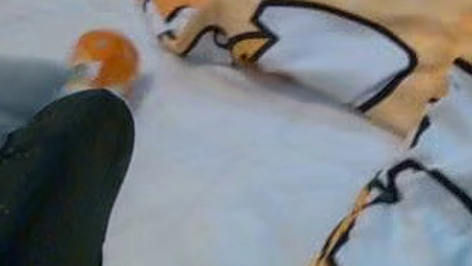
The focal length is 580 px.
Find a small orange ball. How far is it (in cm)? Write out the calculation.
Position in the image: (107, 57)
Opposite edges: (70, 58), (140, 64)
Size in pixels = sqrt((140 - 70)**2 + (64 - 58)**2) = 70 px
True size ~ 5.3 cm
Depth = focal length * true size / size in pixels = 580 * 5.3 / 70 = 43.9 cm
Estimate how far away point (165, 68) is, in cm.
48.8
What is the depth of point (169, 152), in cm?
40.8
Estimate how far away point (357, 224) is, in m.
0.317
